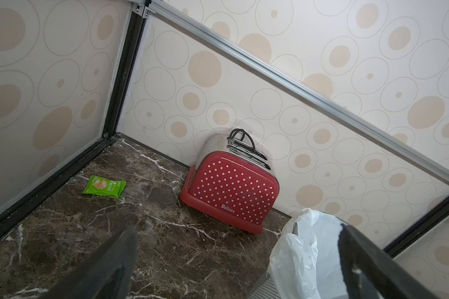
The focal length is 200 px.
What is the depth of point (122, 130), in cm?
73.4
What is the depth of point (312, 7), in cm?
55.5
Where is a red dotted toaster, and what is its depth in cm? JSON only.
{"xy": [231, 187], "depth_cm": 57.8}
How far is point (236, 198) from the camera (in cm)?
58.9
